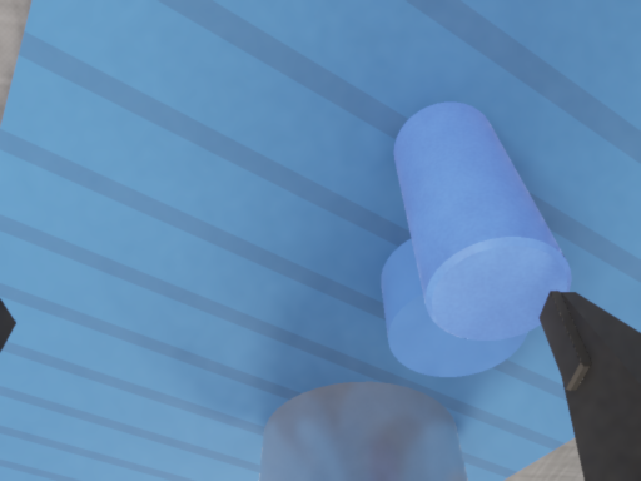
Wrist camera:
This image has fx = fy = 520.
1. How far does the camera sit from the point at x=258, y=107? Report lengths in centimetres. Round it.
Somewhere near 14 cm.
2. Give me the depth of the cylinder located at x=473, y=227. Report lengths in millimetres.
98 mm from the camera.
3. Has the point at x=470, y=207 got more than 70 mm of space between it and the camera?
Yes
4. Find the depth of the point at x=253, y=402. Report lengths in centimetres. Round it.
The depth is 23 cm.
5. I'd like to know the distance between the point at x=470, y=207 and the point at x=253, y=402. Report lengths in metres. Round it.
Straight line: 0.16 m.
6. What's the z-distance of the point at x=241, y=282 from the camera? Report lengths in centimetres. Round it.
18 cm from the camera.
